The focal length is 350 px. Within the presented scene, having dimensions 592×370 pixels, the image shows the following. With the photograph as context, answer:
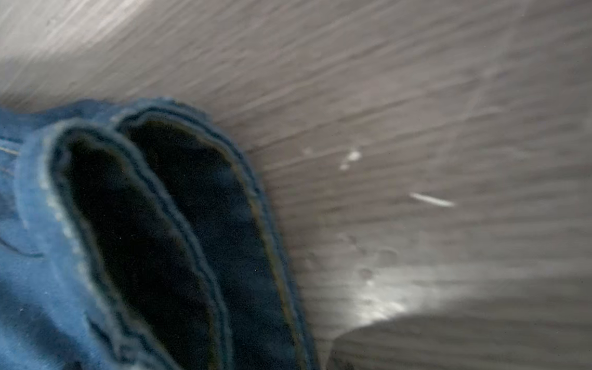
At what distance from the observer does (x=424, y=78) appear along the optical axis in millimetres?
75

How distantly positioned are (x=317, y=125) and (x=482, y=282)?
0.044 metres

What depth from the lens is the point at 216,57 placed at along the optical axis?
0.305ft

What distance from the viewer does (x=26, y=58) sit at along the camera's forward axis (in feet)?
0.437

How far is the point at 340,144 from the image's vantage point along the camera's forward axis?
0.280 feet

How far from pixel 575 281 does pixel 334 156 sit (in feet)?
0.149

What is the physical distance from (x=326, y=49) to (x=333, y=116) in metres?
0.014

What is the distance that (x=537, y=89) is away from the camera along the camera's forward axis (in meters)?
0.069

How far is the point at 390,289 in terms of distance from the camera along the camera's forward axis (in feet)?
0.292

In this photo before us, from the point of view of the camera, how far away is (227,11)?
0.290 ft

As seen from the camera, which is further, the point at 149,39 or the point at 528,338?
the point at 149,39

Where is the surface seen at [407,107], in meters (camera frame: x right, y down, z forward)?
(0.021, -0.015, 0.078)

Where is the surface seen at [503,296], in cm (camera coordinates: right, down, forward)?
(3.8, 2.0, 8.0)

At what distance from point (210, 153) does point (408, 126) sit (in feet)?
0.161

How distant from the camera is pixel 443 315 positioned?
85 millimetres

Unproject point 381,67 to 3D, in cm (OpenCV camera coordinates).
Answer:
(1.6, -2.3, 7.8)

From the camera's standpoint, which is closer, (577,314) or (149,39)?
(577,314)

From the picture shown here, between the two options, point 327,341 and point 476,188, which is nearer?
point 476,188

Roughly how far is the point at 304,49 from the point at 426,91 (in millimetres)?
27

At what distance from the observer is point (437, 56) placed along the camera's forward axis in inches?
2.90

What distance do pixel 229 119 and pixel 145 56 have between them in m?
0.037
